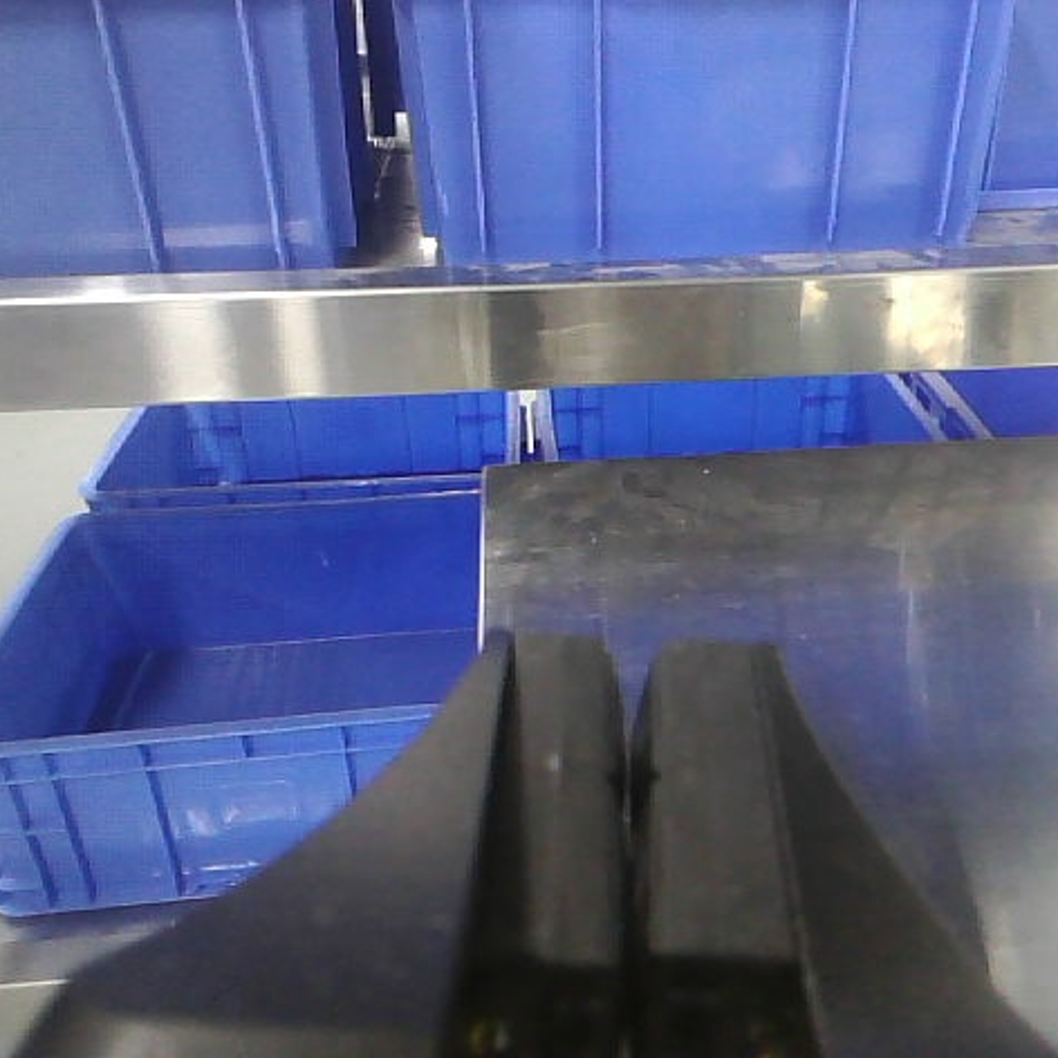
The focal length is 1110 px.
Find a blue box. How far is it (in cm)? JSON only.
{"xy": [604, 122], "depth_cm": 60.0}
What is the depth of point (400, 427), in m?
1.429
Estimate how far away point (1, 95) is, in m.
0.556
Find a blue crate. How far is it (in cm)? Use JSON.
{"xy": [193, 678], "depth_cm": 113.3}
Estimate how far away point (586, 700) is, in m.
0.106
